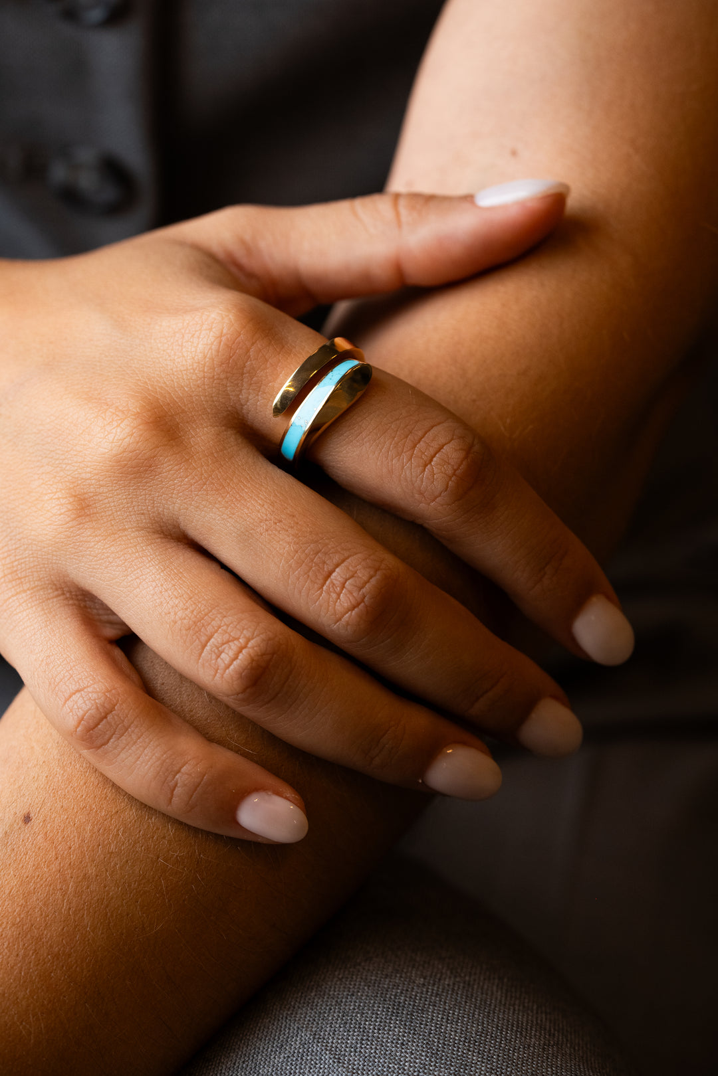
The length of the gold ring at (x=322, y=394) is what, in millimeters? It's about 19mm long.
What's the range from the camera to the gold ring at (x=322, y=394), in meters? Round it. About 0.14m from the camera.
